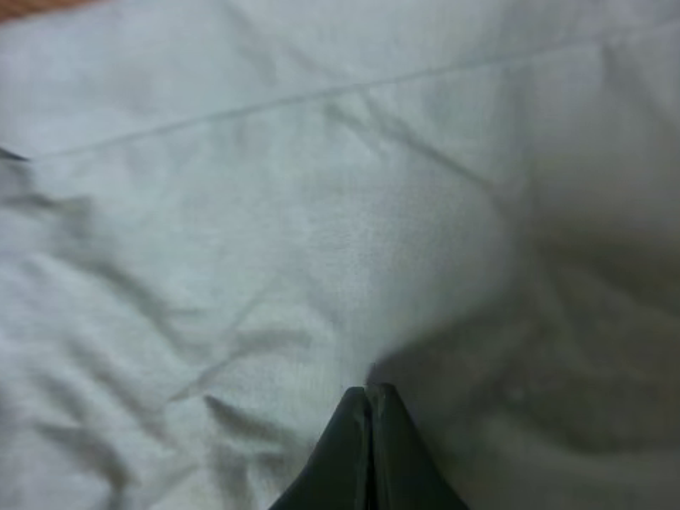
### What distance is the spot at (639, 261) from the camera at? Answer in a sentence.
From the lens, the spot at (639, 261) is about 4.1in away.

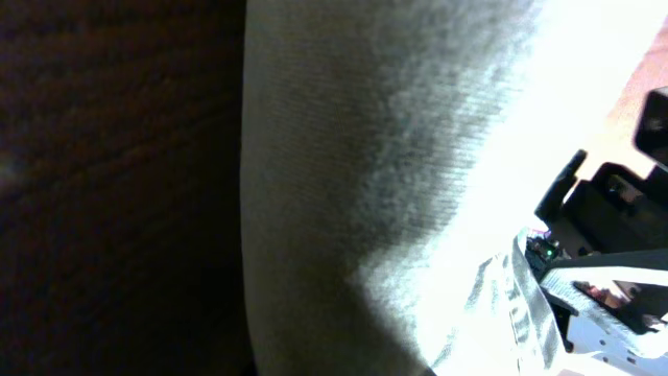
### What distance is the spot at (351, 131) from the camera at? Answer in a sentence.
From the lens, the spot at (351, 131) is about 2.1in away.

